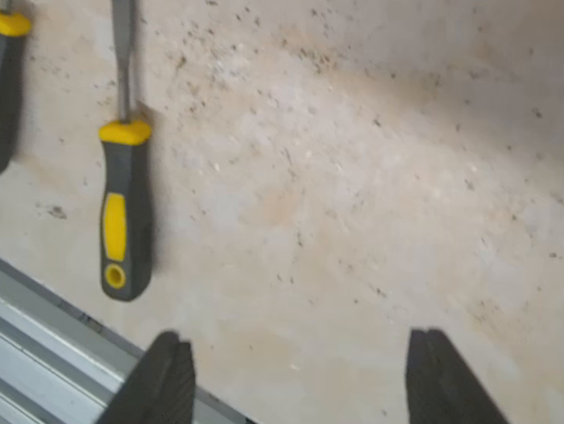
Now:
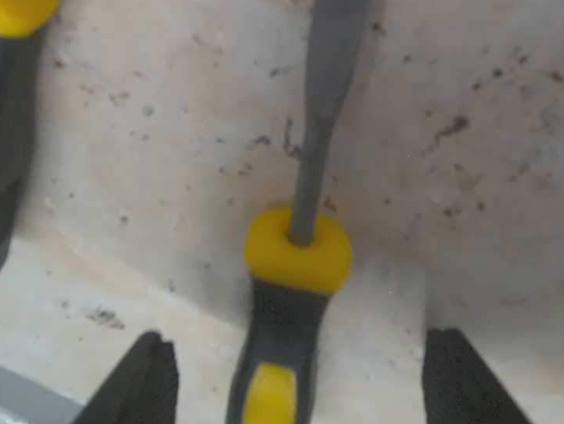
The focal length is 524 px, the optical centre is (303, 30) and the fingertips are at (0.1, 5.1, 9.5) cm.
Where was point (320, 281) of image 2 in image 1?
[134, 139]
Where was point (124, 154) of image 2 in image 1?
[59, 101]
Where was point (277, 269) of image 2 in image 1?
[113, 136]
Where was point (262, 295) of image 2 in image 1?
[107, 150]
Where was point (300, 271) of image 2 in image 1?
[124, 136]
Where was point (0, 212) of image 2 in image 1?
[4, 126]
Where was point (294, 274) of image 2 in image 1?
[121, 137]
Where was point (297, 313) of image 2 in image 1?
[121, 154]
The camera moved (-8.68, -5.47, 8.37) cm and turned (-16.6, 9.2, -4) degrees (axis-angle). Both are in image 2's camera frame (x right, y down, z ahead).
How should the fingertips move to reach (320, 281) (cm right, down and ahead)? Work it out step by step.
Match in image 1: (134, 139)
Lens distortion: small
Without the rotation = (134, 139) rotated by (16.6, -9.2, 4) degrees = (36, -28)
Shift in y = -28 - 281 = -309 px
Pixels from centre = -28 - 30 = -58 px
Depth = (focal length · move down - pixels from centre · move ahead) / shift = (524 · (-5.47) - (-58) · 8.37) / (-309) = (-2866.28 - (-485.46)) / (-309) = -2380.82 / (-309) = 7.7 cm
Right of the camera ≈ 0.3 cm
Down from the camera ≈ 3.4 cm
Offset = (right, down, depth) - fingertips = (0.3, 3.4, 7.7) - (0.1, 5.1, 9.5) = (0.2, -1.7, -1.8) cm
Between the fingers? no
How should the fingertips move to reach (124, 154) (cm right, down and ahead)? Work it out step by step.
Match in image 1: (59, 101)
Lens distortion: small
Without the rotation = (59, 101) rotated by (16.6, -9.2, 4) degrees = (-55, -75)
Shift in y = -75 - 154 = -229 px
Pixels from centre = -75 - 30 = -105 px
Depth = (focal length · move down - pixels from centre · move ahead) / shift = (524 · (-5.47) - (-105) · 8.37) / (-229) = (-2866.28 - (-878.85)) / (-229) = -1987.43 / (-229) = 8.7 cm
Right of the camera ≈ -3.0 cm
Down from the camera ≈ 1.9 cm
Offset = (right, down, depth) - fingertips = (-3.0, 1.9, 8.7) - (0.1, 5.1, 9.5) = (-3.1, -3.2, -0.8) cm
Between the fingers? no
